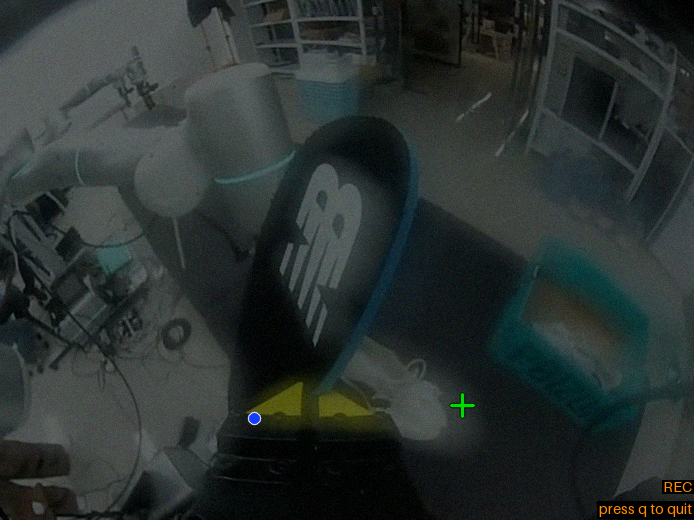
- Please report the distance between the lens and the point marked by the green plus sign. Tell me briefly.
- I'd say 50.2 cm.
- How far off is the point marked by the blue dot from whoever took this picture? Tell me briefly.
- Its depth is about 7.8 cm.
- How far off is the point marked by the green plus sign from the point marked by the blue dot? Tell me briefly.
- Straight line: 55.9 cm.
